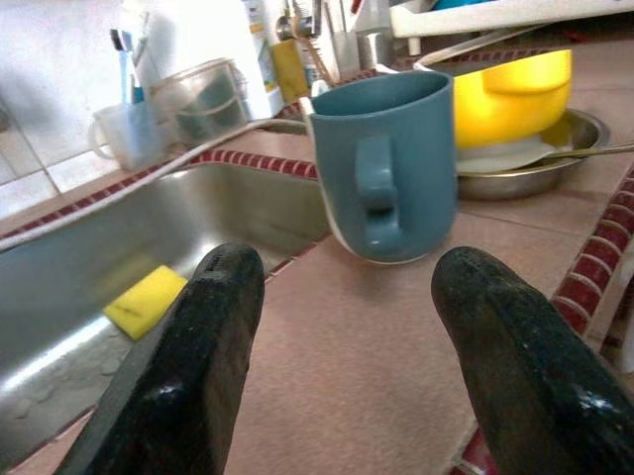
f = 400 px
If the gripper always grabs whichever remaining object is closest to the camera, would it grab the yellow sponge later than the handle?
yes
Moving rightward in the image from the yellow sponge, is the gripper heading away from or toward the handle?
toward
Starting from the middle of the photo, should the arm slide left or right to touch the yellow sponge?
left
